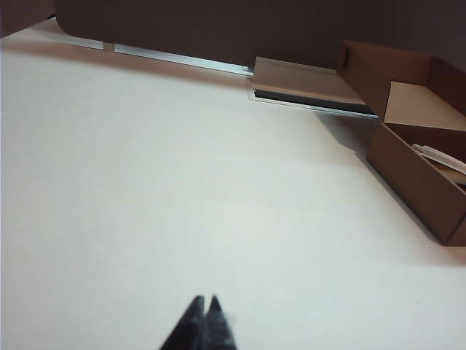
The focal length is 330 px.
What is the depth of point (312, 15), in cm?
67.4
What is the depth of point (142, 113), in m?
0.513
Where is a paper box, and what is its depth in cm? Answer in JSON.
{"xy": [416, 182], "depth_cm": 40.5}
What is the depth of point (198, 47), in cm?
72.6
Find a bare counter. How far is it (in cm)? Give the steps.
Location: (182, 182)
Edges: (4, 185), (384, 185)
Size in pixels = 384 - 4 = 380 px
True size ≈ 44.5 cm
Depth = focal length · true size / size in pixels = 330 · 44.5 / 380 = 38.6 cm
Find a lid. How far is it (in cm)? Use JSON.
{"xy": [421, 104], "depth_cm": 59.5}
